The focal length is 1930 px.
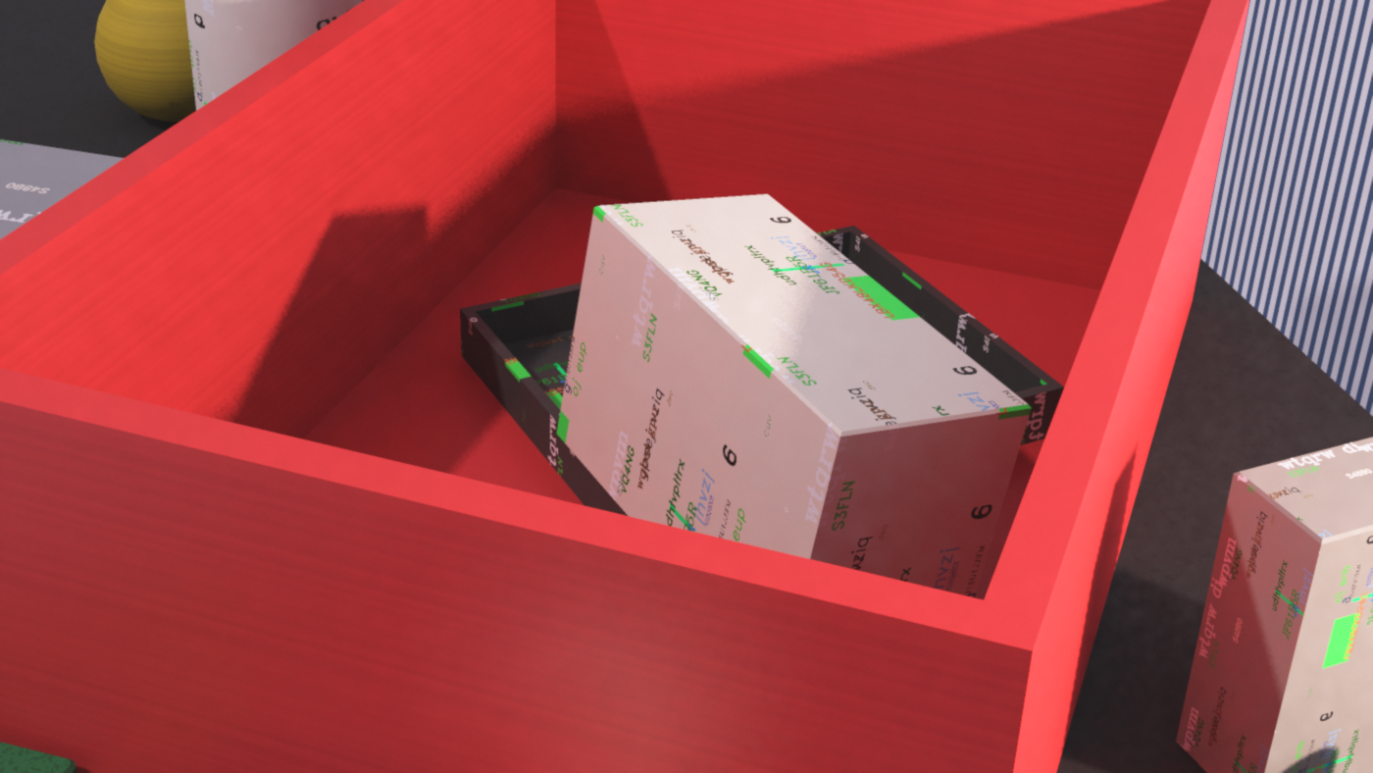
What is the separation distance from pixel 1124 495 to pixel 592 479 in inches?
5.99

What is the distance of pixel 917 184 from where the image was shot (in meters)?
0.711

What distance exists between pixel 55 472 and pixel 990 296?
15.23 inches

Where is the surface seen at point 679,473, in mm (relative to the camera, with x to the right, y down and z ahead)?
(-2, 23, 511)

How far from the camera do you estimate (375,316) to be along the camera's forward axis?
633 mm

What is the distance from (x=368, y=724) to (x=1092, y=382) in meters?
0.171

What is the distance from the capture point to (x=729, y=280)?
0.508 metres

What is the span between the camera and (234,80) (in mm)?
653

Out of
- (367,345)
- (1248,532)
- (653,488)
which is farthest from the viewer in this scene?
(367,345)

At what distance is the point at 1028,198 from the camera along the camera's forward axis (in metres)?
0.698

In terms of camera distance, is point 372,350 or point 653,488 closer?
point 653,488

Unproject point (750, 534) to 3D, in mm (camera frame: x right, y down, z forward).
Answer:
(16, 37, 484)

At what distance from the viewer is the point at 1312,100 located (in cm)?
121.9

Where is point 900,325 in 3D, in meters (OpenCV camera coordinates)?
(0.056, -0.016, 0.502)

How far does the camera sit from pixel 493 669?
0.385 m

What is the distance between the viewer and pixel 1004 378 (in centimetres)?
63.2

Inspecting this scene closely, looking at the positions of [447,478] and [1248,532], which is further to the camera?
[1248,532]

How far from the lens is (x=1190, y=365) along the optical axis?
2.187ft

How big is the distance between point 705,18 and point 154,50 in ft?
0.759

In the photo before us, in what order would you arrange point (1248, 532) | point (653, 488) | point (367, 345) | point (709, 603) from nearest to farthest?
point (709, 603) < point (1248, 532) < point (653, 488) < point (367, 345)

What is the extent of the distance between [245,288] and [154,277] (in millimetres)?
48

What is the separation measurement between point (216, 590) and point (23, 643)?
0.061 m
